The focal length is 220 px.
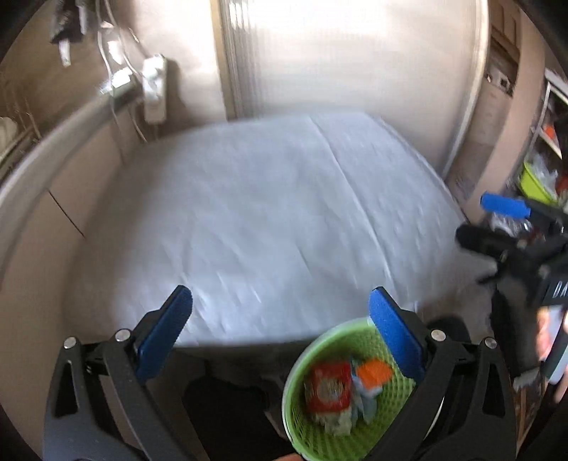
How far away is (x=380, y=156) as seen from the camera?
0.916 ft

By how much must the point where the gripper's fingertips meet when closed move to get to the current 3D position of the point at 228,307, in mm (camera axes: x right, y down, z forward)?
(-38, 21, 24)

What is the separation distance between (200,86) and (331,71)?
0.996 feet

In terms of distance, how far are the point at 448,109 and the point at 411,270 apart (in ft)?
2.11

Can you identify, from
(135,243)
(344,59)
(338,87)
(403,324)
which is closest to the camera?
(403,324)

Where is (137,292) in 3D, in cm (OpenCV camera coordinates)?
(-12.6, 5.3, 16.0)

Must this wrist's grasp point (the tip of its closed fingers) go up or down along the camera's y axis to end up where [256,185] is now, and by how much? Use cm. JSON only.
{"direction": "up", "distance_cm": 8.7}

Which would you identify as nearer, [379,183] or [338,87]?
[379,183]

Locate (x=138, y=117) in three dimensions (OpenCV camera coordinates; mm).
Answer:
(-324, -263, 378)

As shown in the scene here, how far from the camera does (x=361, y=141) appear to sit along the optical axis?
31.2 centimetres

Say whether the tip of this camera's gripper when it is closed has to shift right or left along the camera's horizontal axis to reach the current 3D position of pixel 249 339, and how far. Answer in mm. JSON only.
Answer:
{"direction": "left", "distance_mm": 22}

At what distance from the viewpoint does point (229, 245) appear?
188mm

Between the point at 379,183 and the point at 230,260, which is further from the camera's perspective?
the point at 379,183

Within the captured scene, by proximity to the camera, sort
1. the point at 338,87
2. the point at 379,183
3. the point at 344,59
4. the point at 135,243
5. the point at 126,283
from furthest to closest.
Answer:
the point at 338,87 → the point at 344,59 → the point at 379,183 → the point at 135,243 → the point at 126,283

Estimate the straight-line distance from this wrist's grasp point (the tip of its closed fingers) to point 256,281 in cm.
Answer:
3.9

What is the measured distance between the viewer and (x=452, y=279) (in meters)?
0.15

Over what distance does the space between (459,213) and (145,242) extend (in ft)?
1.18

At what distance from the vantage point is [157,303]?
0.15m

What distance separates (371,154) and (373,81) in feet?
1.03

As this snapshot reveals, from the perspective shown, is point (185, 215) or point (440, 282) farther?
point (185, 215)

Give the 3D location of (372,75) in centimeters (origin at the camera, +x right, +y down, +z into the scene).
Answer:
(22.7, -38.7, 40.2)

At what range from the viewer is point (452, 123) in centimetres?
48.0

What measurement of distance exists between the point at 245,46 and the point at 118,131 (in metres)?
0.31

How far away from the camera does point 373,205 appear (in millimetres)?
211

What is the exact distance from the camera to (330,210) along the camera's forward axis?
0.686 feet

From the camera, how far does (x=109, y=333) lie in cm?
13.5

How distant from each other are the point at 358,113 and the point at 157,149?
41.9 centimetres
